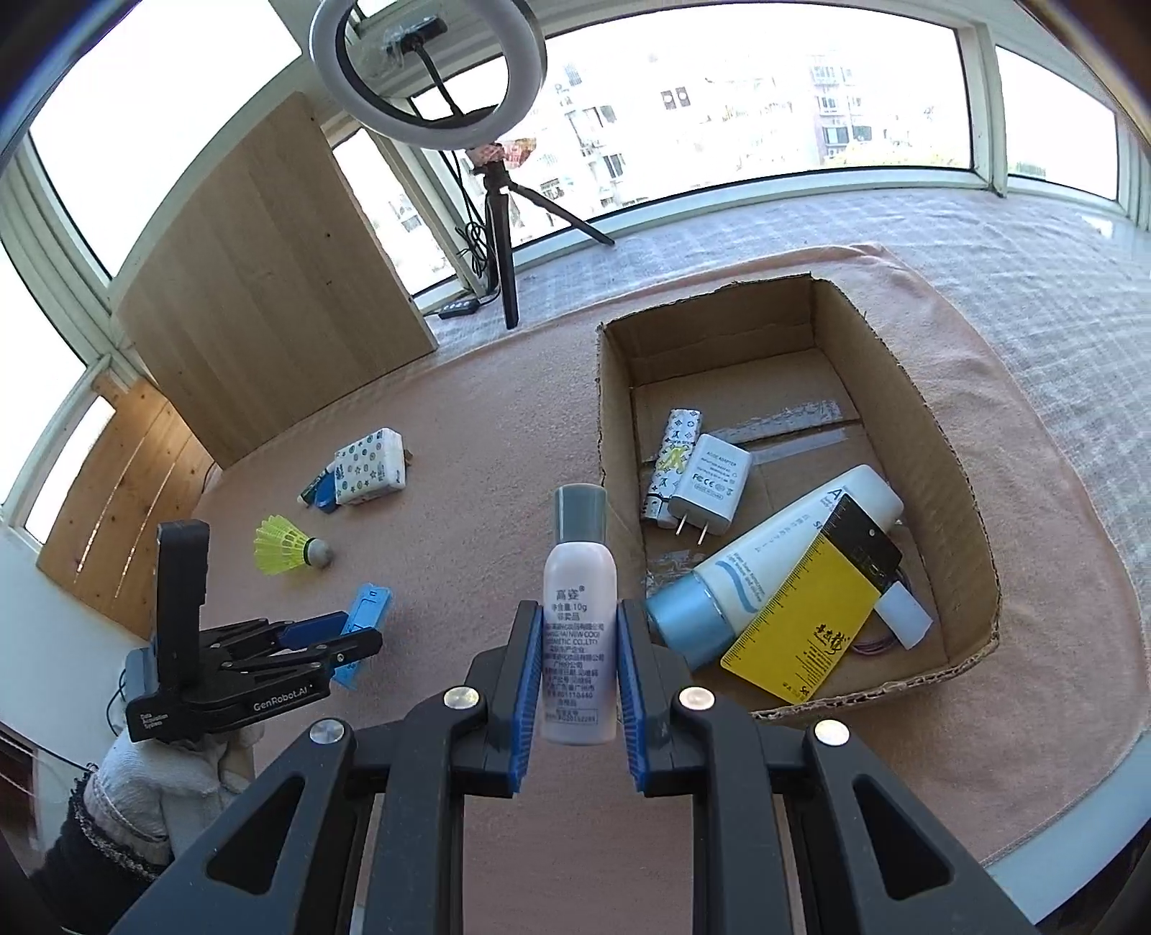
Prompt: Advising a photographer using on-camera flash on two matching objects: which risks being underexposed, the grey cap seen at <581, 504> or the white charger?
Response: the white charger

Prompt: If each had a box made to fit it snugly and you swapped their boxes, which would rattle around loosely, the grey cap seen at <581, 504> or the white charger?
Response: the grey cap

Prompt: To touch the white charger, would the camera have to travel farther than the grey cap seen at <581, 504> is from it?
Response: yes

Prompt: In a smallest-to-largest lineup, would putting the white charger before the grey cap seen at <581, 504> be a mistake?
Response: yes

